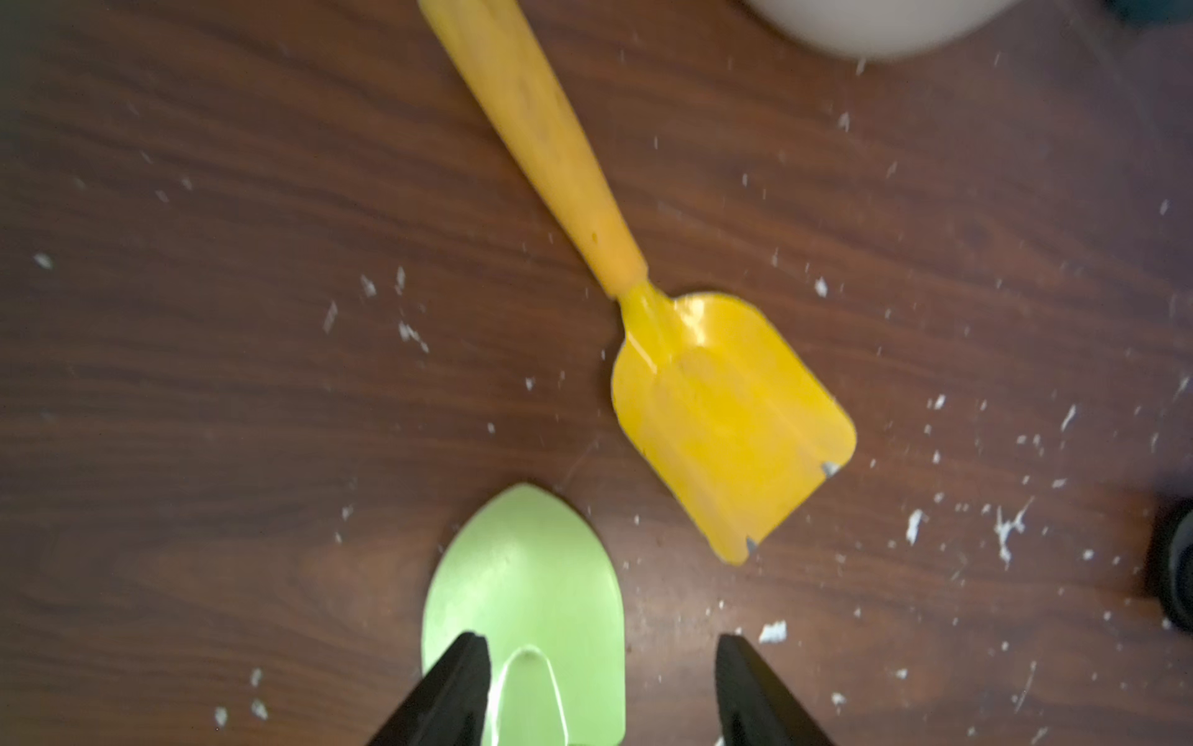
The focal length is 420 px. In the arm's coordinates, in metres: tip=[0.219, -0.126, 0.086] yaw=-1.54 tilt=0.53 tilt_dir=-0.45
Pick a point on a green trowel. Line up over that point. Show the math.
Green trowel: pixel (522, 602)
Going straight down, the gripper lands at: (552, 544)
Error right in the picture ≈ -0.011 m
Error up in the picture ≈ -0.020 m
Picture right, in the arm's axes = (cos(yaw), sin(yaw)) = (cos(-1.54), sin(-1.54)) = (0.031, -1.000)
Picture up, in the arm's axes = (-sin(yaw), cos(yaw)) = (1.000, 0.031)
Move = error right × picture right + error up × picture up = -0.011 × (0.031, -1.000) + (-0.020) × (1.000, 0.031) = (-0.020, 0.010) m
Target = tip + move = (0.219, -0.126) + (-0.020, 0.010) = (0.199, -0.116) m
Length of the move = √((-0.020)² + 0.010²) = 0.022 m
Already lined up (within 0.02 m)? 0.022 ≥ 0.02, so no
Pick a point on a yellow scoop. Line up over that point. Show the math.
Yellow scoop: pixel (722, 413)
Going straight down, the gripper lands at: (552, 544)
Error right in the picture ≈ 0.068 m
Error up in the picture ≈ 0.045 m
Picture right, in the arm's axes = (cos(yaw), sin(yaw)) = (cos(-1.54), sin(-1.54)) = (0.031, -1.000)
Picture up, in the arm's axes = (-sin(yaw), cos(yaw)) = (1.000, 0.031)
Move = error right × picture right + error up × picture up = 0.068 × (0.031, -1.000) + 0.045 × (1.000, 0.031) = (0.047, -0.067) m
Target = tip + move = (0.219, -0.126) + (0.047, -0.067) = (0.266, -0.193) m
Length of the move = √(0.047² + (-0.067)²) = 0.082 m
Already lined up (within 0.02 m)? 0.082 ≥ 0.02, so no
